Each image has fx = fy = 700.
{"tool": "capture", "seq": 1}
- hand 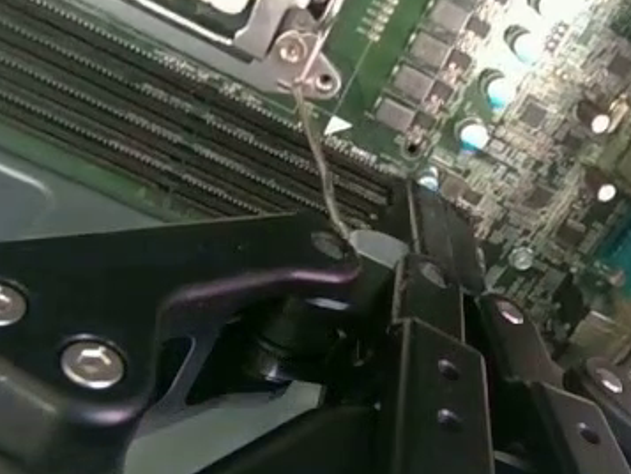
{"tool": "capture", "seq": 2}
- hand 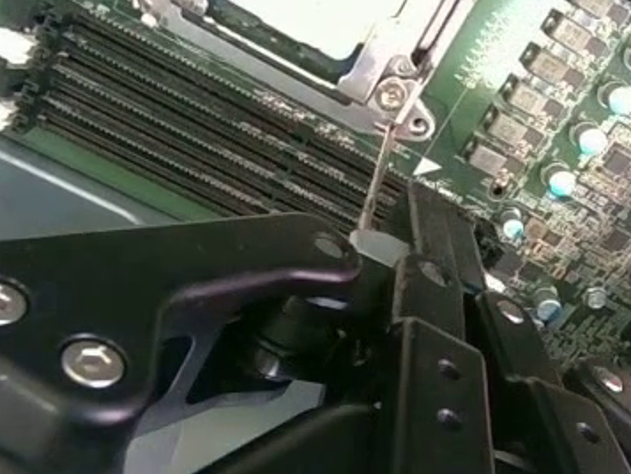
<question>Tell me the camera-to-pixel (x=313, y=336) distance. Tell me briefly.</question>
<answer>It's 4.3 inches away.</answer>
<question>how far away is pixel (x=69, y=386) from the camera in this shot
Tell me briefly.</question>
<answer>Close to 2.7 inches.</answer>
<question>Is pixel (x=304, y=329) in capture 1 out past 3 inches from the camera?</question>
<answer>yes</answer>
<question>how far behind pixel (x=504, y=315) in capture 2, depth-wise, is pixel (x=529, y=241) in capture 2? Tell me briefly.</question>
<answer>Pixel (x=529, y=241) in capture 2 sits 4.0 inches further back.</answer>
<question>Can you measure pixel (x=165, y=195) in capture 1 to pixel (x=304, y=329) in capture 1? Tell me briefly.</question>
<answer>Approximately 5.1 inches.</answer>
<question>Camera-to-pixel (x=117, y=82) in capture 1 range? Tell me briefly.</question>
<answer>Close to 8.3 inches.</answer>
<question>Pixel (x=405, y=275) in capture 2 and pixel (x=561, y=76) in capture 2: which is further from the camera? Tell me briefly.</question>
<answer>The more distant is pixel (x=561, y=76) in capture 2.</answer>
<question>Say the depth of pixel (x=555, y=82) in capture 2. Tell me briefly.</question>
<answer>It's roughly 7.7 inches from the lens.</answer>
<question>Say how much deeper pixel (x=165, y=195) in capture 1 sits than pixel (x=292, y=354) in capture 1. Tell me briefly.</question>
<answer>The gap is 4.6 inches.</answer>
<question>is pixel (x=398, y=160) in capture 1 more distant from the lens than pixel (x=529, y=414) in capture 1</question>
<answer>yes</answer>
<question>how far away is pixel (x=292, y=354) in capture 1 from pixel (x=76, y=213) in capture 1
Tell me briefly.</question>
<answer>roughly 5.2 inches</answer>
